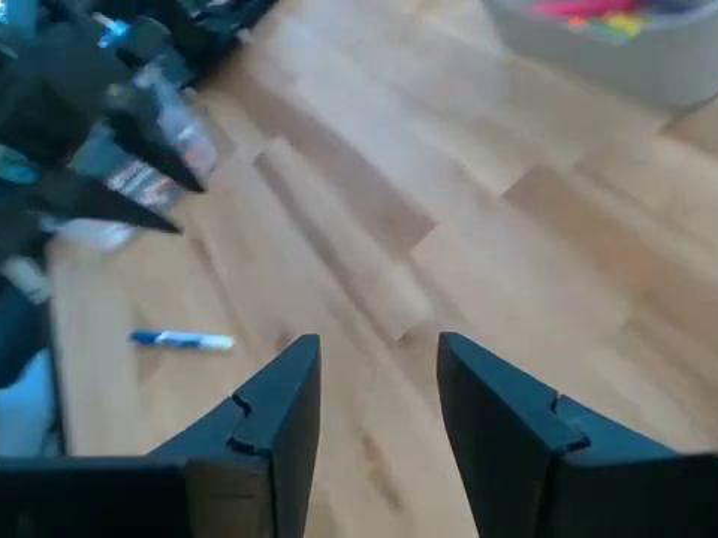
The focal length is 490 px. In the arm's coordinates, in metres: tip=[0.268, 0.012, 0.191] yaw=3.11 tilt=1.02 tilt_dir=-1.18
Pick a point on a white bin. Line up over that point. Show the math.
White bin: pixel (673, 66)
Where the gripper would land: (570, 463)
Offset right in the picture ≈ 0.108 m
Offset up in the picture ≈ 0.196 m
Picture right, in the arm's axes = (cos(yaw), sin(yaw)) = (cos(3.11), sin(3.11)) = (-1.000, 0.032)
Picture up, in the arm's axes = (-sin(yaw), cos(yaw)) = (-0.032, -1.000)
Move = offset right × picture right + offset up × picture up = 0.108 × (-1.000, 0.032) + 0.196 × (-0.032, -1.000) = (-0.114, -0.193) m
Goal = tip + move = (0.268, 0.012) + (-0.114, -0.193) = (0.154, -0.181) m
Length of the move = √((-0.114)² + (-0.193)²) = 0.224 m
Lined up before moving (within 0.02 m)? 0.224 ≥ 0.02, so no
